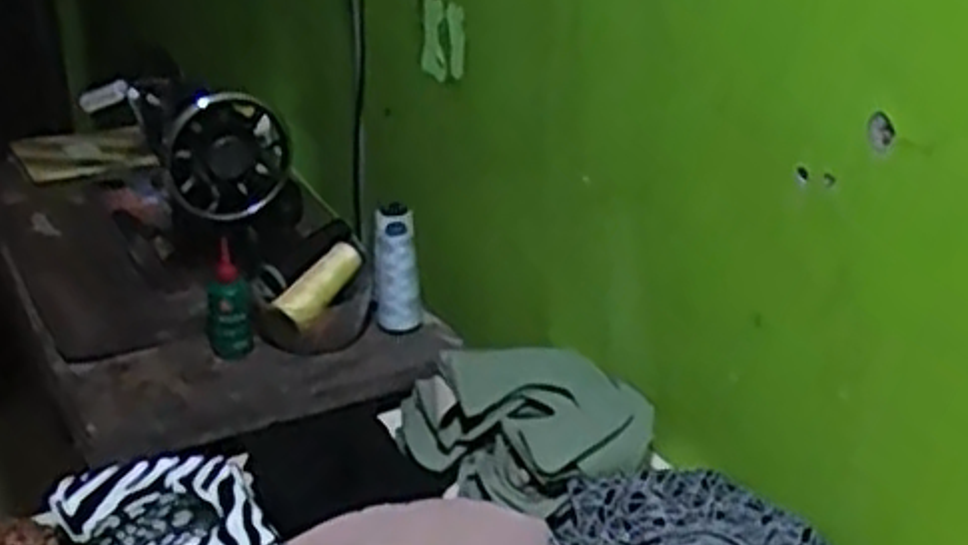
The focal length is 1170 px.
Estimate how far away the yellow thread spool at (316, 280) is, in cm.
119.7
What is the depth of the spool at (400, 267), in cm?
121.4
